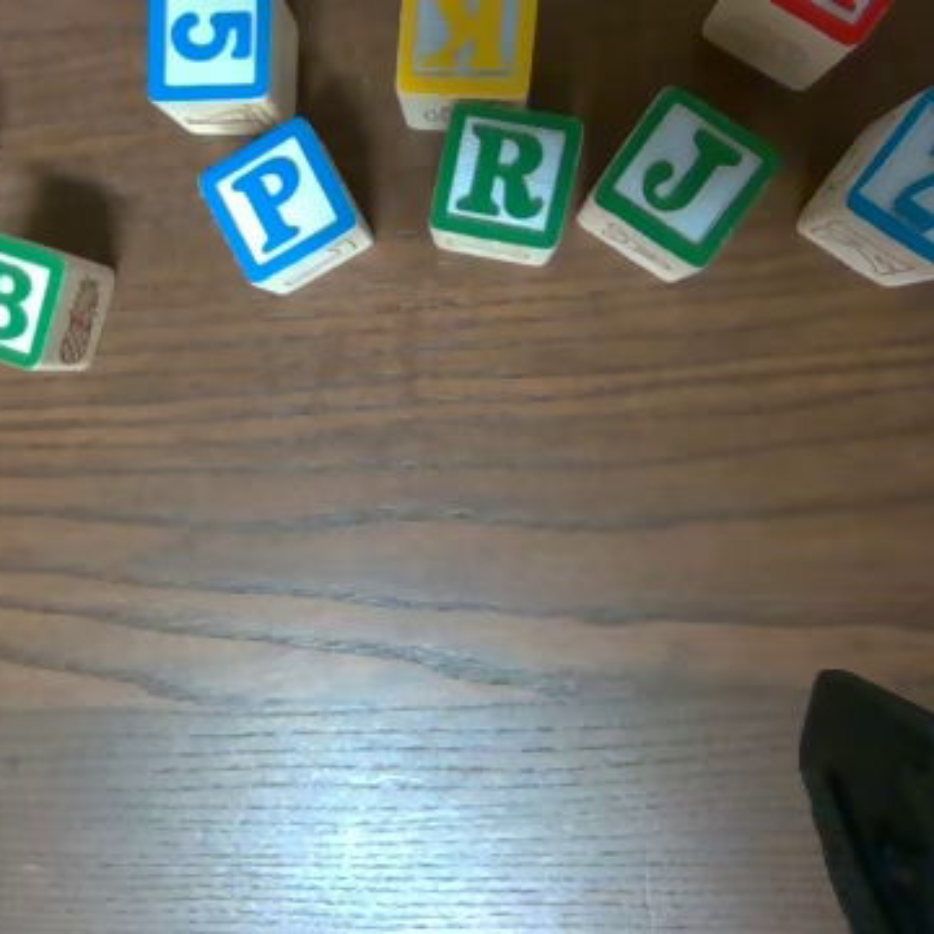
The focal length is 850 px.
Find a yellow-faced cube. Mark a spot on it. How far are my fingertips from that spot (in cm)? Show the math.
Where the fingertips would meet: pixel (345, 771), depth ~ 9.5 cm
Yellow-faced cube: pixel (455, 68), depth ~ 18.8 cm
Ahead = object depth - fingertip depth = 18.8 - 9.5 = 9.3 cm
Right of the fingertips ~ 2.4 cm
Down from the fingertips ~ -12.3 cm
Distance = sqrt(ahead**2 + right**2 + down**2) = sqrt(9.3**2 + 2.4**2 + (-12.3)**2) = 15.6 cm
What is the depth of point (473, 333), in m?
0.22
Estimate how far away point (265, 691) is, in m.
0.24
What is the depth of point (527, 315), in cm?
22.1
